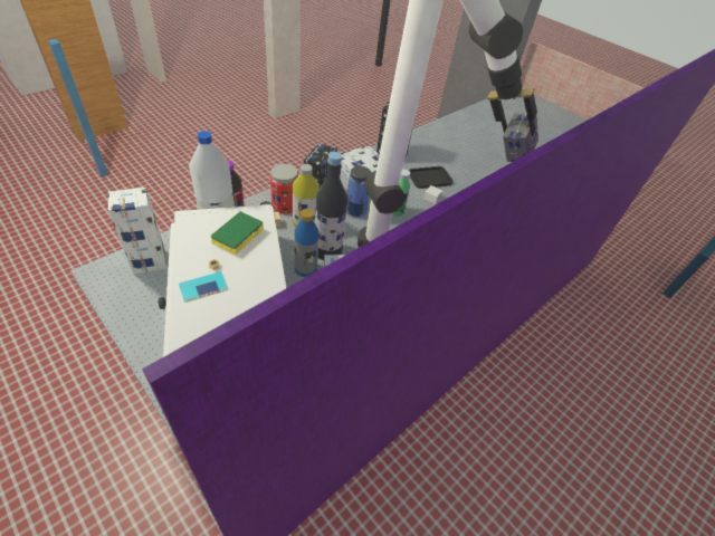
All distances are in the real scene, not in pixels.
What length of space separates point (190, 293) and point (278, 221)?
42.3 centimetres

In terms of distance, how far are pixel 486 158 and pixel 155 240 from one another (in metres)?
1.141

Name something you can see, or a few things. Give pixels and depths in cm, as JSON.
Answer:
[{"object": "box", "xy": [520, 136], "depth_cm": 107.5}, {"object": "tray", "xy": [430, 176], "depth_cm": 149.6}, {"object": "bottle", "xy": [305, 245], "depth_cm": 106.1}]

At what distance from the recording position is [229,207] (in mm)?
1107

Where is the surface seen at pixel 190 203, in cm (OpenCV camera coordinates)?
(-82.3, -31.6, 221.8)

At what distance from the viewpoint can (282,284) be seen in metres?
0.917

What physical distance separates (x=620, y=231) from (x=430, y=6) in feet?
6.802

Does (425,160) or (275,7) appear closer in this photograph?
(425,160)

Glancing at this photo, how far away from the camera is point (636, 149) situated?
1.333m

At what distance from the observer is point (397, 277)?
705 millimetres

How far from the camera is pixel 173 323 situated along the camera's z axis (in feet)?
2.715

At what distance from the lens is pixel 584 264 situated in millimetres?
2092

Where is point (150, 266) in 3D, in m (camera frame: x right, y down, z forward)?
(-0.505, -0.004, 1.097)

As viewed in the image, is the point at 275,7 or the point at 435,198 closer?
the point at 435,198

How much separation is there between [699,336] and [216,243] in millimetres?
2074

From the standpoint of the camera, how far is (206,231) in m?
0.998

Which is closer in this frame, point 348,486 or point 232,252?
point 232,252

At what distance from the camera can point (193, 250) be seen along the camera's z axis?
3.135 ft
